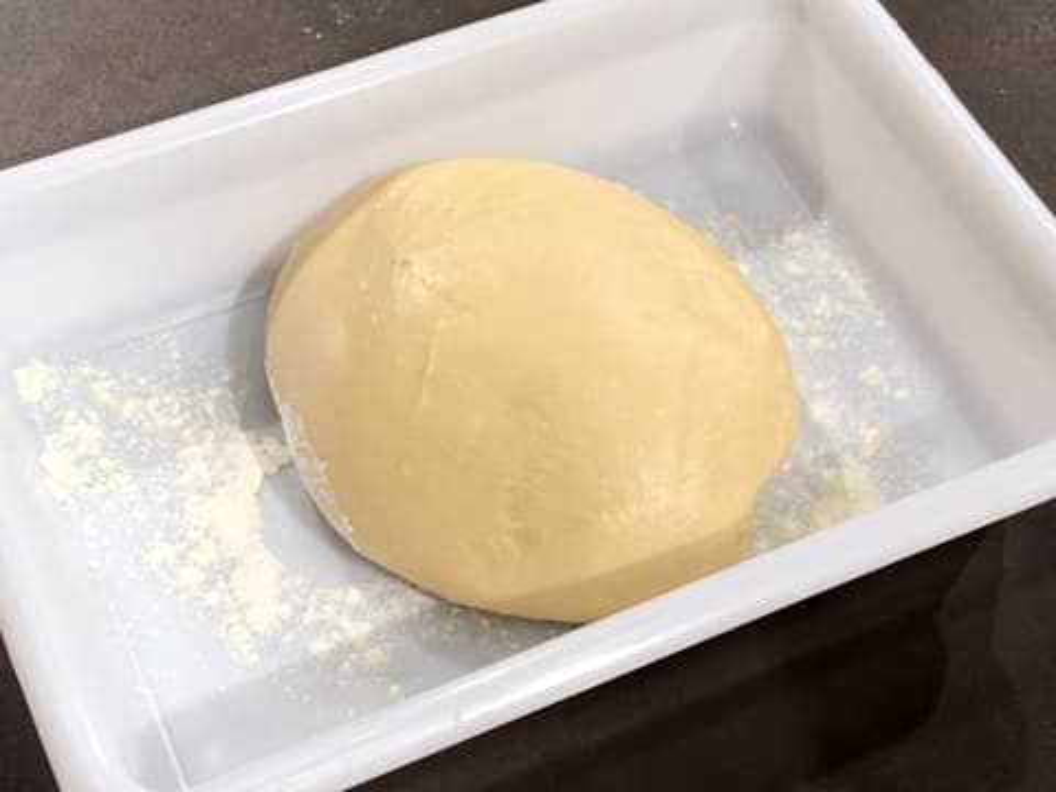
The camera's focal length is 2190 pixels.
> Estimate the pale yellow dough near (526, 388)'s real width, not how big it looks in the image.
240 millimeters
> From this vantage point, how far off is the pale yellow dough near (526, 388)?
983 millimeters
